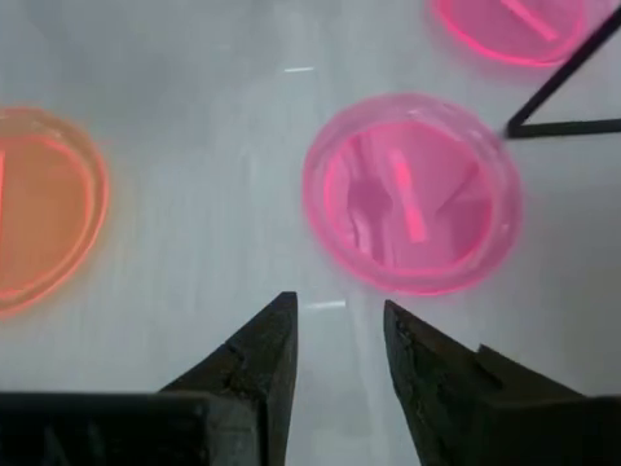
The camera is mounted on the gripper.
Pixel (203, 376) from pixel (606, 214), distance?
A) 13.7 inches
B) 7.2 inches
A
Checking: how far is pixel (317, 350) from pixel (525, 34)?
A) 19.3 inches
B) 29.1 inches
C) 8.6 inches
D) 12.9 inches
D
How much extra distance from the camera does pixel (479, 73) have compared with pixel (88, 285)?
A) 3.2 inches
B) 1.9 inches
A
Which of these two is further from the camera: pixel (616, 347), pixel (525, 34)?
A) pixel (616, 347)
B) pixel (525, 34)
B
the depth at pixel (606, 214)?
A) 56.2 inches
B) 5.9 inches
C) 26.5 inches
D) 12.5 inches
D
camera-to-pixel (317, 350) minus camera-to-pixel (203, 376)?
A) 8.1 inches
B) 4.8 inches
A
